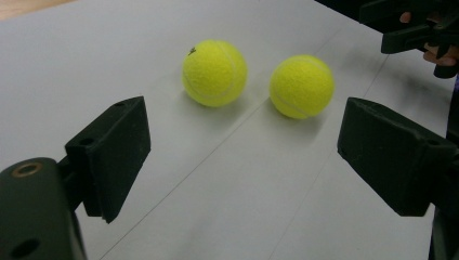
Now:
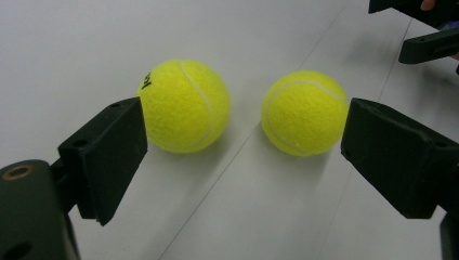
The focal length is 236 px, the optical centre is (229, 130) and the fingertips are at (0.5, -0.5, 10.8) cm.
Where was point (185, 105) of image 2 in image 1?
[218, 63]
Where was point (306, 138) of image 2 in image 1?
[301, 96]
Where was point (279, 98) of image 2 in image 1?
[282, 70]
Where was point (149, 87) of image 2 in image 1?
[195, 52]
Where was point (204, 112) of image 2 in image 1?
[230, 70]
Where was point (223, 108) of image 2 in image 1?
[242, 72]
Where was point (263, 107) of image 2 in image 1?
[271, 80]
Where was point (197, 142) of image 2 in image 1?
[223, 92]
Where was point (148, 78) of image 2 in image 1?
[193, 48]
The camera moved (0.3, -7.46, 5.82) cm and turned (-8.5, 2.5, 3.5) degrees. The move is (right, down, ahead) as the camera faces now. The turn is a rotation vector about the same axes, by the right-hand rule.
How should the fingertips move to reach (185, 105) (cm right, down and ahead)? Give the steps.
In image 1: (218, 63)
Lens distortion: small
With the camera's turn undone = (218, 63) rotated by (8.5, -2.5, -3.5) degrees = (201, 24)
Disparity in y = 24 − 105 = -81 px
Pixels from centre = 24 − 130 = -106 px
Depth = (focal length × move down − pixels from centre × move ahead) ÷ disparity = (236 × (-7.46) − (-106) × 5.82) ÷ (-81) = (-1760.56 − (-616.92)) ÷ (-81) = -1143.64 ÷ (-81) = 14.1 cm
Right of the camera = (x − centre x) × depth ÷ focal length = (185 − 229) × 14.1 ÷ 236 = -2.6 cm
Down from the camera = (y − centre y) × depth ÷ focal length = (105 − 130) × 14.1 ÷ 236 = -1.5 cm
From the fingertips = (right, down, depth) − fingertips = (-2.6, -1.5, 14.1) − (0.5, -0.5, 10.8) = (-3.1, -1.0, 3.3) cm
If I closed now, would that point be between the fingertips? no
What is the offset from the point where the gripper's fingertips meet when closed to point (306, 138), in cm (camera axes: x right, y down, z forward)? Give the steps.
In image 1: (301, 96)
Lens distortion: small
With the camera's turn undone = (301, 96) rotated by (8.5, -2.5, -3.5) degrees = (289, 56)
Disparity in y = 56 − 138 = -82 px
Pixels from centre = 56 − 130 = -74 px
Depth = (focal length × move down − pixels from centre × move ahead) ÷ disparity = (236 × (-7.46) − (-74) × 5.82) ÷ (-82) = (-1760.56 − (-430.68)) ÷ (-82) = -1329.88 ÷ (-82) = 16.2 cm
Right of the camera = (x − centre x) × depth ÷ focal length = (306 − 229) × 16.2 ÷ 236 = 5.3 cm
Down from the camera = (y − centre y) × depth ÷ focal length = (138 − 130) × 16.2 ÷ 236 = 0.5 cm
From the fingertips = (right, down, depth) − fingertips = (5.3, 0.5, 16.2) − (0.5, -0.5, 10.8) = (4.8, 1.0, 5.4) cm
If I closed now, would that point be between the fingertips? no
